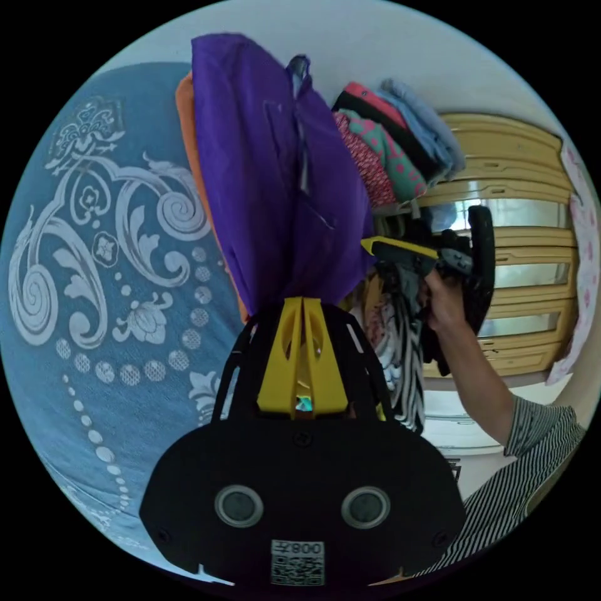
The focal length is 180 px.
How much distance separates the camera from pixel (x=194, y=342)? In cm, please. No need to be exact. 20 centimeters, roughly.
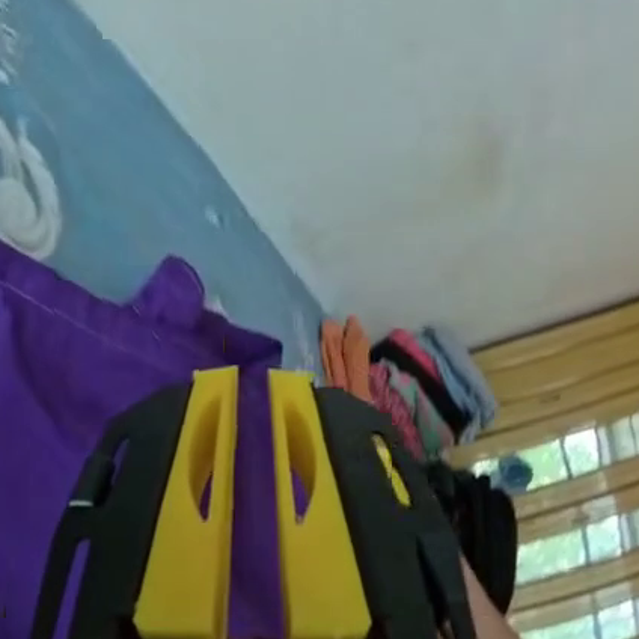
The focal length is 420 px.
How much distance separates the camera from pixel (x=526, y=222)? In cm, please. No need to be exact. 139 centimeters, roughly.
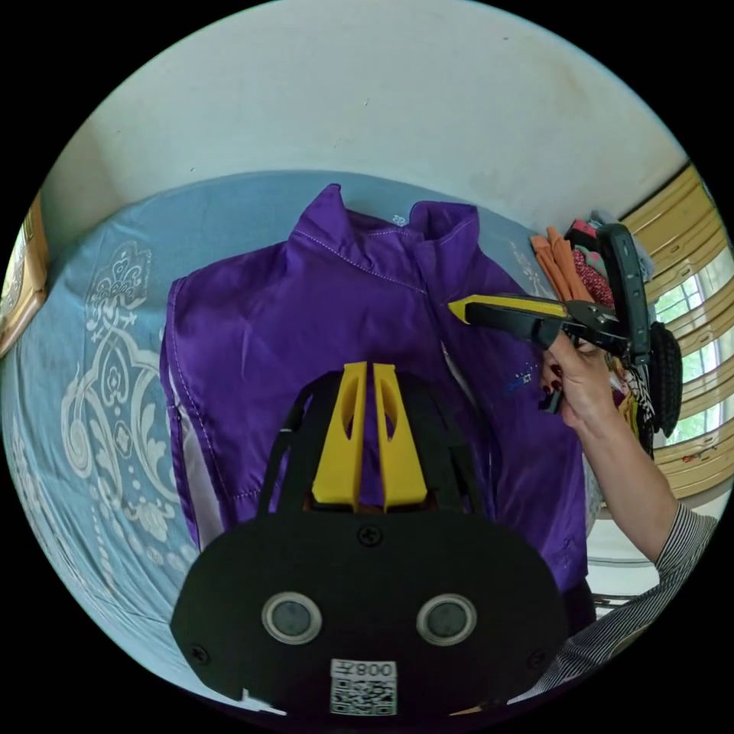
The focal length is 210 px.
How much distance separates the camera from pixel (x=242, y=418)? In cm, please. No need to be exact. 19 centimeters, roughly.
